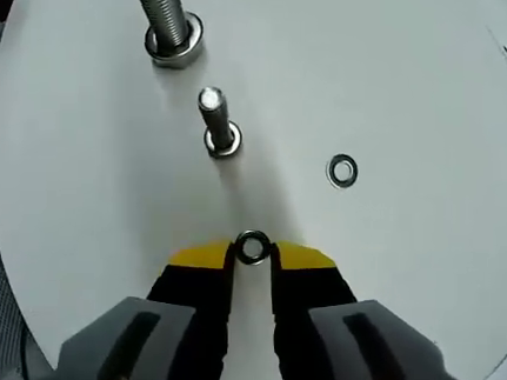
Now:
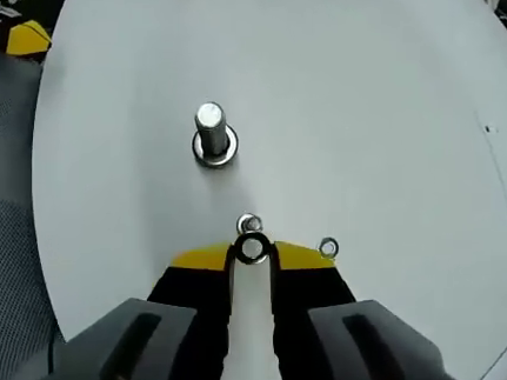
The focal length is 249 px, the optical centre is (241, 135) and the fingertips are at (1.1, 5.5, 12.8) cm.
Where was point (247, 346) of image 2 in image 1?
[248, 344]
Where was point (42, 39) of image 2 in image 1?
out of view
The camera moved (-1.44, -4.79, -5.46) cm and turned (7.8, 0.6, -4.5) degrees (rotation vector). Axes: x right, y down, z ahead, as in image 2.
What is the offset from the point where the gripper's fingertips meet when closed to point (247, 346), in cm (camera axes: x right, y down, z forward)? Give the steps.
Same point in image 1: (248, 344)
Lens distortion: too large to triangulate
Depth by eye ≈ 14.6 cm
Right of the camera ≈ 0.5 cm
Down from the camera ≈ 16.9 cm
From the fingertips = (right, down, depth) - fingertips = (0.5, 16.9, 14.6) - (1.1, 5.5, 12.8) = (-0.6, 11.4, 1.8) cm
Between the fingers? no
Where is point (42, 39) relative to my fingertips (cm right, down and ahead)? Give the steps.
Same point in image 1: out of view, so can't triangulate
Depth by eye ≈ 17.3 cm
Right of the camera ≈ -19.5 cm
Down from the camera ≈ -9.5 cm
From the fingertips = (right, down, depth) - fingertips = (-19.5, -9.5, 17.3) - (1.1, 5.5, 12.8) = (-20.6, -15.0, 4.5) cm
Between the fingers? no
